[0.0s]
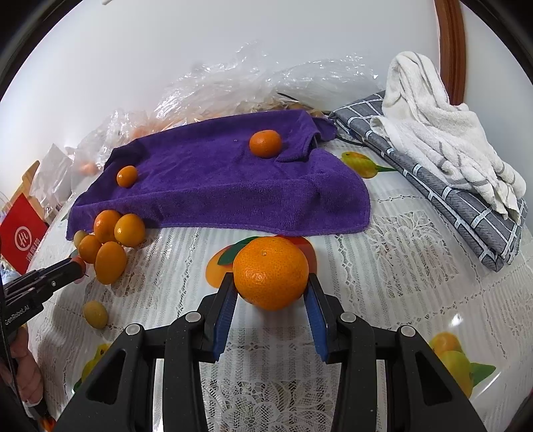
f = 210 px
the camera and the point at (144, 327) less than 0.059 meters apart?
no
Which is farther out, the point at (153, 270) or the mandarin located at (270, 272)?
the point at (153, 270)
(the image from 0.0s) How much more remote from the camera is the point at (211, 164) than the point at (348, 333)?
about 0.186 meters
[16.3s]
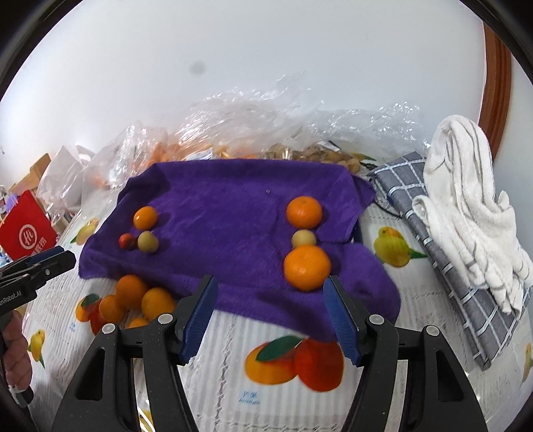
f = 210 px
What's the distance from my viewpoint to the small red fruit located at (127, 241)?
about 0.219 meters
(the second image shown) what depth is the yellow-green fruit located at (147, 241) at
about 0.211 meters
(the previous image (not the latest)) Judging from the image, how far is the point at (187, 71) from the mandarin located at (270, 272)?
about 0.458 meters
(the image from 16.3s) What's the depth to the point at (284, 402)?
about 0.118 meters
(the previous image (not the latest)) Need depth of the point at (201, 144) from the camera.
about 0.306 meters
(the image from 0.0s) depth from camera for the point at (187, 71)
about 0.321 meters
